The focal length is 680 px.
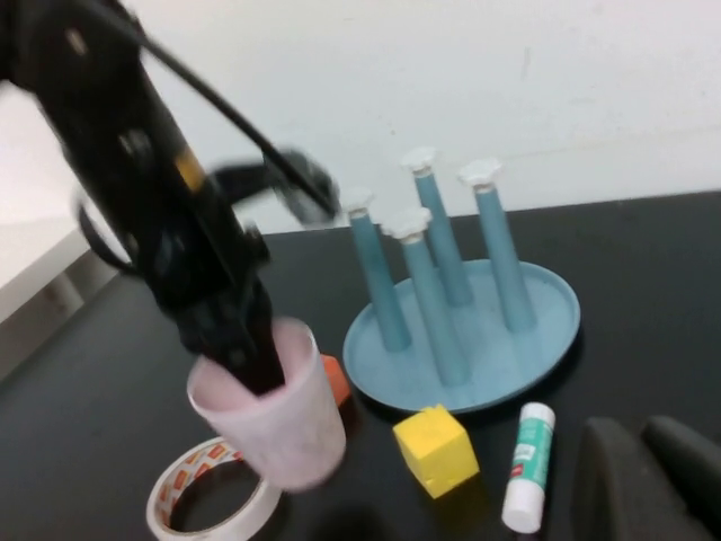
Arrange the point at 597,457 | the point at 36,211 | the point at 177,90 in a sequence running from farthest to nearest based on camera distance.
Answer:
the point at 36,211
the point at 177,90
the point at 597,457

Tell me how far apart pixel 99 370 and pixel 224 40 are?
0.32 meters

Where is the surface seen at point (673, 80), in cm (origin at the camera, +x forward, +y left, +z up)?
(51.1, -23.9, 14.7)

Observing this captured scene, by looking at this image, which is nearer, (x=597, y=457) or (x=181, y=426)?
(x=597, y=457)

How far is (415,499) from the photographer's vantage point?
38.9 cm

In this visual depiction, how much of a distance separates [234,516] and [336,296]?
0.785 feet

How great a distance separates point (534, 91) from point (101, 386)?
441mm

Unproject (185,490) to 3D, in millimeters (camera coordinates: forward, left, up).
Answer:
(442, 107, -138)

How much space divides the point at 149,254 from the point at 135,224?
0.02 metres

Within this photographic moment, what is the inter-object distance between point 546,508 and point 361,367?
0.570 ft

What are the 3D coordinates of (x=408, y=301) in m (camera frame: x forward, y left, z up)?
(0.539, -0.045, -0.018)

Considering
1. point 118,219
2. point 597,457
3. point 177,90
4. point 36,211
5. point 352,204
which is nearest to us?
point 597,457

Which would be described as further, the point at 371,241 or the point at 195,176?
the point at 371,241

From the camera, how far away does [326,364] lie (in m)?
0.47

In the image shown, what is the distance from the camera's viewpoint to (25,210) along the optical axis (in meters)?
0.96

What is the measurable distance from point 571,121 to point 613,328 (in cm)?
19.2

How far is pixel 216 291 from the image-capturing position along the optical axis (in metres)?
0.33

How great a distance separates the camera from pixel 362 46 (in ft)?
1.91

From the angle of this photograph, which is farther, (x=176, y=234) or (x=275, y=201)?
(x=275, y=201)

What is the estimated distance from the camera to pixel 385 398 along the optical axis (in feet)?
1.50

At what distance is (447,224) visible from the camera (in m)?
0.49

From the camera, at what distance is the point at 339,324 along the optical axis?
1.830 feet

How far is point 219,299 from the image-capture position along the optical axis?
332 mm
